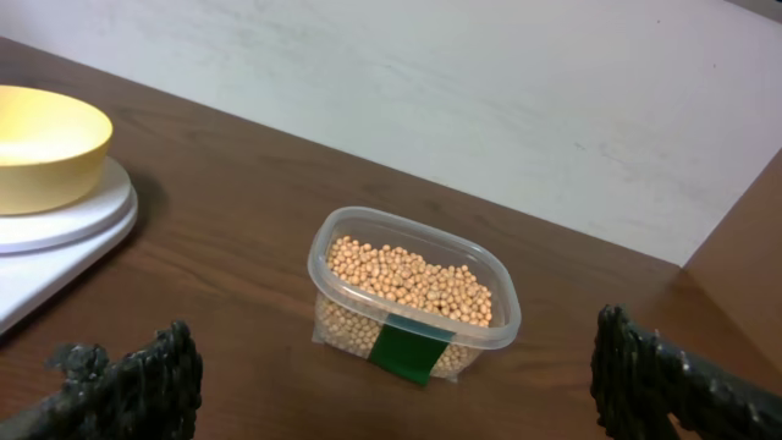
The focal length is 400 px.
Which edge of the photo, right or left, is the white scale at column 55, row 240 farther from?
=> right
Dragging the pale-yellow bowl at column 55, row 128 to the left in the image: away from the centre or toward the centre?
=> away from the centre
